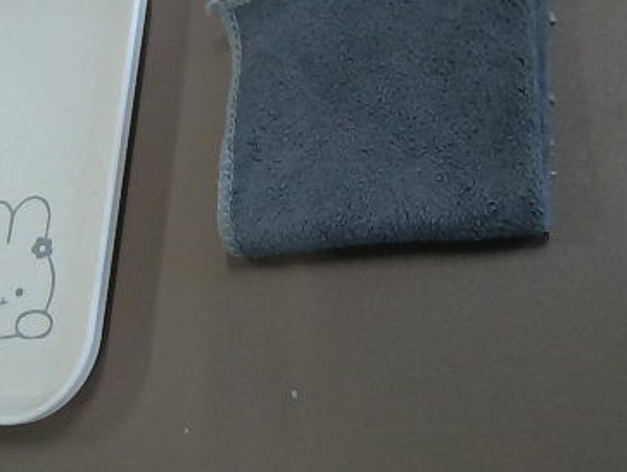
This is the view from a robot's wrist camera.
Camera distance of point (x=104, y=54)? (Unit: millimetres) 368
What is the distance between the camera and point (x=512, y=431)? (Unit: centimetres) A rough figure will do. 25
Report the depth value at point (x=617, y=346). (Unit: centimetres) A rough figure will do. 25
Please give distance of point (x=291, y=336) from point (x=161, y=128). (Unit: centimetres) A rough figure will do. 11
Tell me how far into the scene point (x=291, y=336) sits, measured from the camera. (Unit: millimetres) 295
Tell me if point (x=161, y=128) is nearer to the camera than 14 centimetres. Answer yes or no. no
